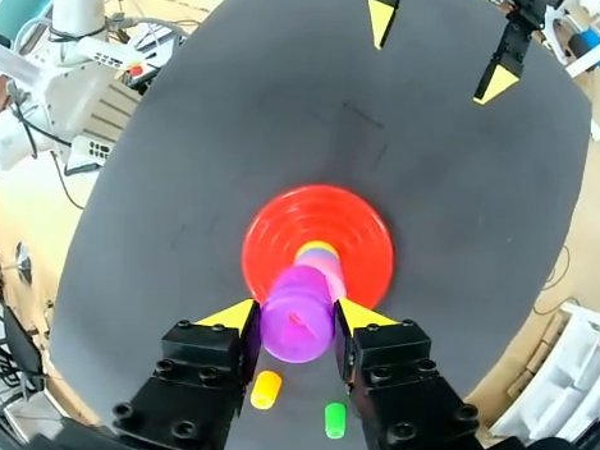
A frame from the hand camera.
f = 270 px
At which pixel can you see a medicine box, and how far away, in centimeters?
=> This image doesn't seem to have a medicine box in it.
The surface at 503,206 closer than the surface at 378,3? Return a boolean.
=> False
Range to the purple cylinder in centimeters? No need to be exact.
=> 11 cm
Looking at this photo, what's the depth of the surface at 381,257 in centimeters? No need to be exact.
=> 28 cm
